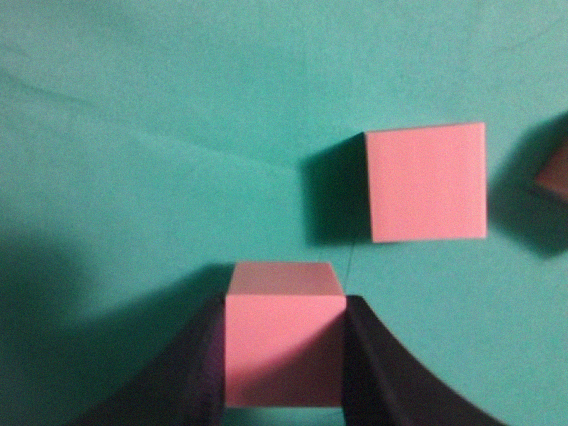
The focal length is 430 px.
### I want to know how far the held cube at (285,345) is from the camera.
102 mm

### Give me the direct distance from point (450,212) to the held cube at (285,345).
57 mm

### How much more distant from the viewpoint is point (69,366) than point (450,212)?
62 mm

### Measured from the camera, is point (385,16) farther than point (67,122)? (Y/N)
N

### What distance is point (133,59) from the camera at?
157 mm

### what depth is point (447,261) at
151 mm

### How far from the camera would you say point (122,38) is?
157 mm

